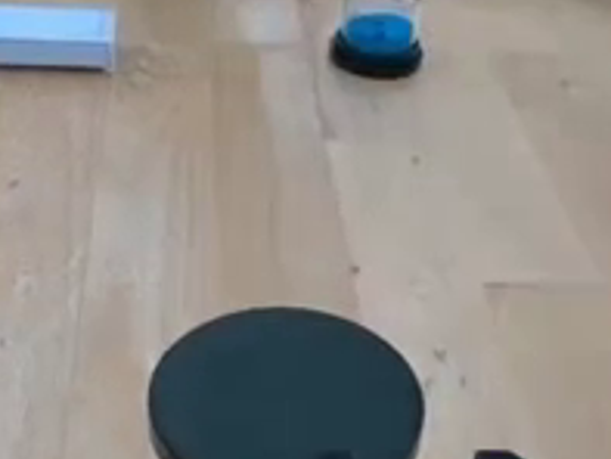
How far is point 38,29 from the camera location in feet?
1.52

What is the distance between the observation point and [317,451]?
15.5cm

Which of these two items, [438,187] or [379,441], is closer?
[379,441]

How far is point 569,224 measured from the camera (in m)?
0.40

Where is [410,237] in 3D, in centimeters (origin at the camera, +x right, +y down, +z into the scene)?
(4.0, 0.4, 38.2)

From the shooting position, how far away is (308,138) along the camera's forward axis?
0.44 m

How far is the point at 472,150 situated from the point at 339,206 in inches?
3.08

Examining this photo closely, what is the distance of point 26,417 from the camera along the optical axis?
0.29m

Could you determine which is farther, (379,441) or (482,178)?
(482,178)

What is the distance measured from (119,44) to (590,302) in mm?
261

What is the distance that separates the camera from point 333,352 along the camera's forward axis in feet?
0.57

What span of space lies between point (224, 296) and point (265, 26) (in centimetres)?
22.3

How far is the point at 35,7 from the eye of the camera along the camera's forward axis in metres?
0.48

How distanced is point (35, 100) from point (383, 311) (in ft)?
0.63

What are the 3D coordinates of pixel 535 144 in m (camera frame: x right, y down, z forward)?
(0.102, -0.037, 0.451)

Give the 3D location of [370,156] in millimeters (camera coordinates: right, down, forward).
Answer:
(27, -30, 430)

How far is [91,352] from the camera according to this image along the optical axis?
0.31 metres

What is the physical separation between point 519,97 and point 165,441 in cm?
36.7

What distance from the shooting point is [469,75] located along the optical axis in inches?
19.73
